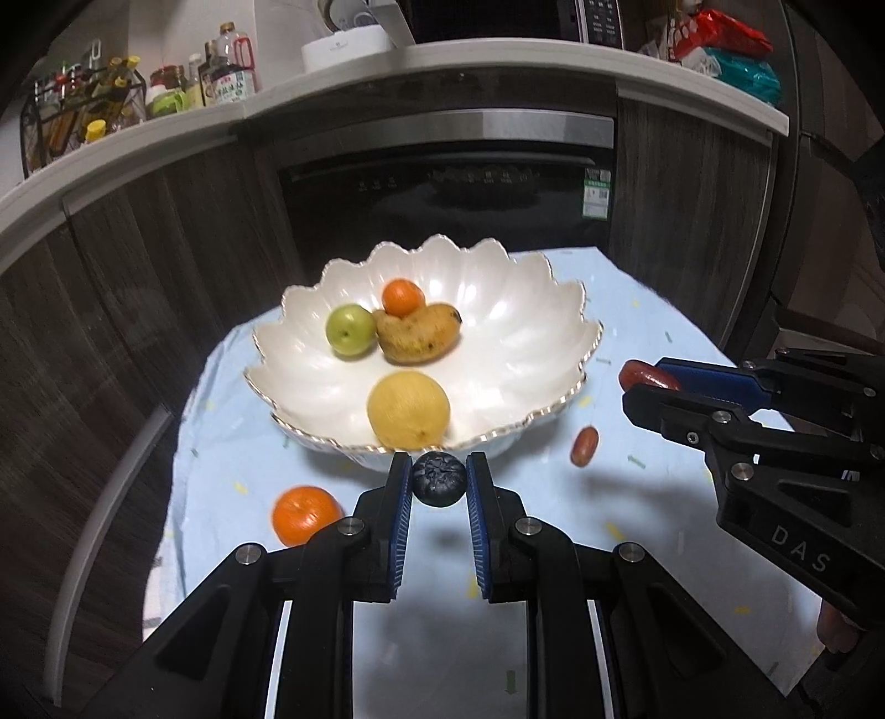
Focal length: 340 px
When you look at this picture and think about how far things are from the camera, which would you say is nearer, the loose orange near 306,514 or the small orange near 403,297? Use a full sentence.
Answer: In the depth comparison of the loose orange near 306,514 and the small orange near 403,297, the closer one is the loose orange.
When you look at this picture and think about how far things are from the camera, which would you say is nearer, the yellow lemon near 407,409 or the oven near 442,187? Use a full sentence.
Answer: In the depth comparison of the yellow lemon near 407,409 and the oven near 442,187, the closer one is the yellow lemon.
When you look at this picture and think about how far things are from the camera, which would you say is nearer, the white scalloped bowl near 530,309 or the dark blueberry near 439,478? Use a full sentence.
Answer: In the depth comparison of the white scalloped bowl near 530,309 and the dark blueberry near 439,478, the closer one is the dark blueberry.
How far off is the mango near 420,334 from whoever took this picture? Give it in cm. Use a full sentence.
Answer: Measured from the camera, the mango near 420,334 is 28.7 centimeters away.
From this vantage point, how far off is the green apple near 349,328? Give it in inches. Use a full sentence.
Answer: Seen from the camera, the green apple near 349,328 lies at a depth of 11.7 inches.
